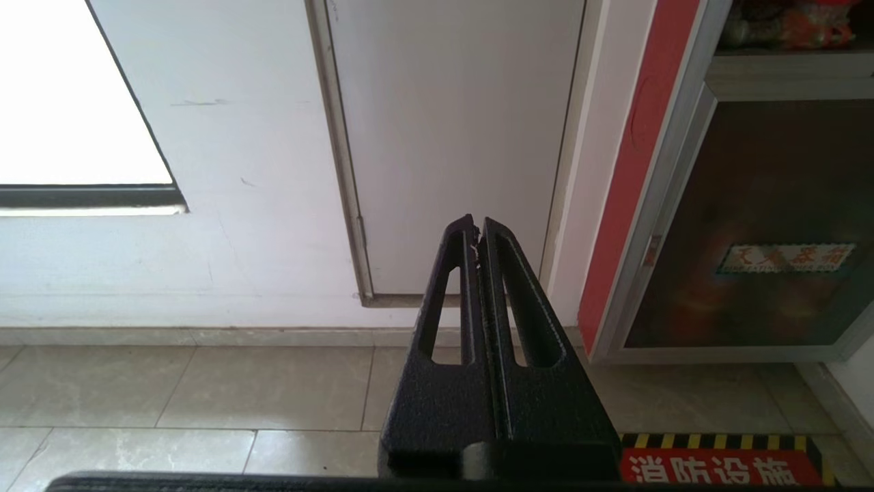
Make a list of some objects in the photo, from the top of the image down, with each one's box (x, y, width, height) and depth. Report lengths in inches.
white door: [328, 0, 255, 294], 39.6 in
window: [0, 0, 185, 215], 44.3 in
fire extinguisher cabinet: [587, 51, 287, 312], 37.8 in
red floor sign: [621, 434, 215, 52], 45.1 in

